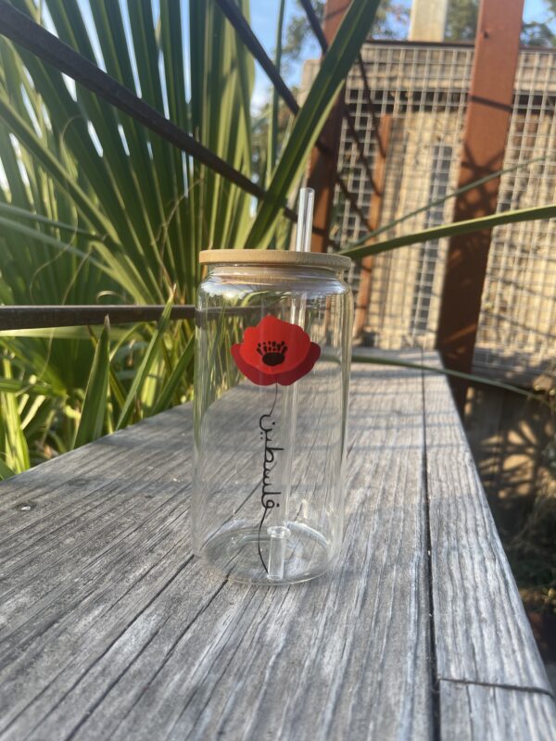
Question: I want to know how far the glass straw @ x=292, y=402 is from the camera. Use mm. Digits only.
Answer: 362

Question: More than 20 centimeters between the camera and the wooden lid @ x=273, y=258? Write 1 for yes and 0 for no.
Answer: 1

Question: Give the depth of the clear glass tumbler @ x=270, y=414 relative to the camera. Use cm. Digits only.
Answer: 36.9

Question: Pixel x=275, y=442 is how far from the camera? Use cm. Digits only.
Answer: 37.0

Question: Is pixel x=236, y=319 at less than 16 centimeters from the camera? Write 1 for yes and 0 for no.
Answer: 0

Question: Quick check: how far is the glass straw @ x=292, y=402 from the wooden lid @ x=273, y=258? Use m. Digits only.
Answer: 0.072

